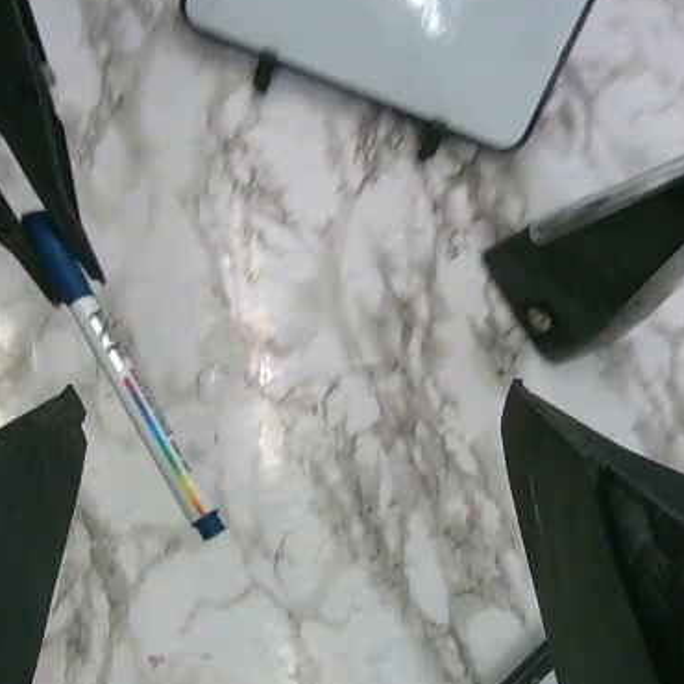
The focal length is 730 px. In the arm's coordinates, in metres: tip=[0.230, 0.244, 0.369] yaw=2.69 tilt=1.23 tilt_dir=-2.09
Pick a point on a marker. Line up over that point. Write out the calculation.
Marker: at (69, 280)
Going straight down, the gripper lands at: (219, 532)
Error right in the image ≈ -0.069 m
Error up in the image ≈ 0.076 m
Image right, in the arm's axes = (cos(yaw), sin(yaw)) = (cos(2.69), sin(2.69)) = (-0.900, 0.436)
Image up, in the arm's axes = (-sin(yaw), cos(yaw)) = (-0.436, -0.900)
Move = error right × image right + error up × image up = -0.069 × (-0.900, 0.436) + 0.076 × (-0.436, -0.900) = (0.029, -0.098) m
Target = tip + move = (0.230, 0.244) + (0.029, -0.098) = (0.259, 0.146) m
Length of the move = √(0.029² + (-0.098)²) = 0.102 m
Lined up before the move (within 0.02 m)? 0.102 ≥ 0.02, so no
